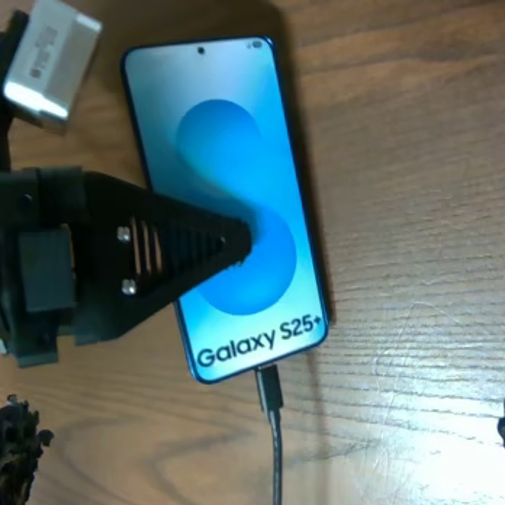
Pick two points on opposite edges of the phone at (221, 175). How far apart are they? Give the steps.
True size: about 15.6 cm
Edges: (194, 42), (261, 364)
Size in the image = sqrt((261 - 194)^2 + (364 - 42)^2) = 329 px
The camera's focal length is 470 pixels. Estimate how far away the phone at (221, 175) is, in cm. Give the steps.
Distance = focal length * true size / size in the image = 470 * 15.6 / 329 = 22.3 cm
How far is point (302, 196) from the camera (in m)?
0.23
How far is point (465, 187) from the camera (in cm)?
21.0
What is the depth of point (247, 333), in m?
0.23
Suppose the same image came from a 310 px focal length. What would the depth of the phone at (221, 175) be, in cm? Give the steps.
Distance = focal length * true size / size in the image = 310 * 15.6 / 329 = 14.7 cm
